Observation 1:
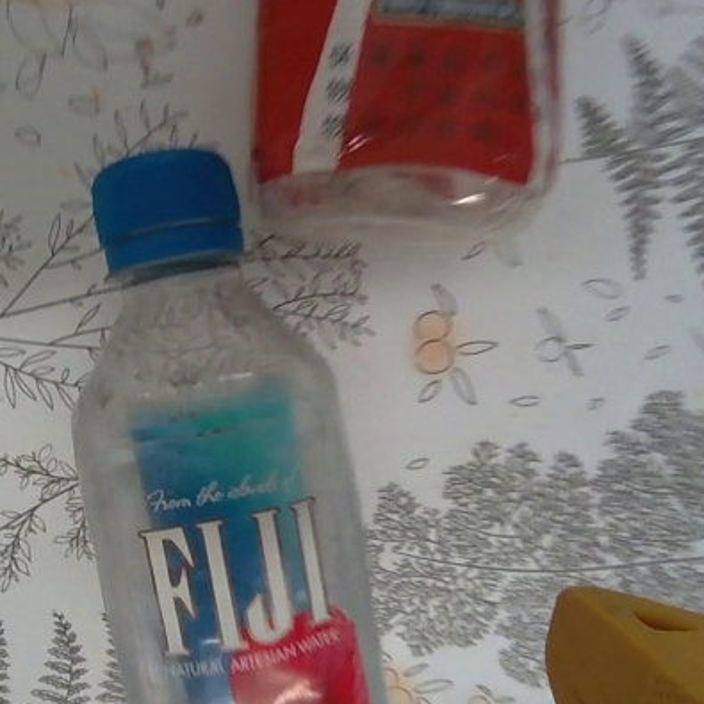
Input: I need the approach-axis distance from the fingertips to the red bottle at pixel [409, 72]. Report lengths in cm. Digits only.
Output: 5.8
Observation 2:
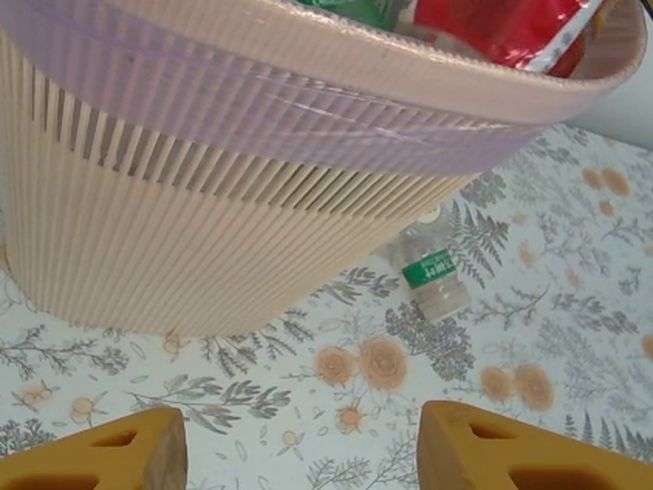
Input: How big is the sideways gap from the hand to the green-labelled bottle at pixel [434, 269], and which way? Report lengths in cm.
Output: right: 10.6
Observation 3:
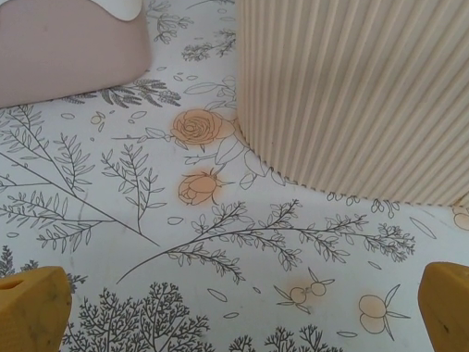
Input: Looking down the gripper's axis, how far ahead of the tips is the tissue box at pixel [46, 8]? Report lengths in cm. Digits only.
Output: 10.6
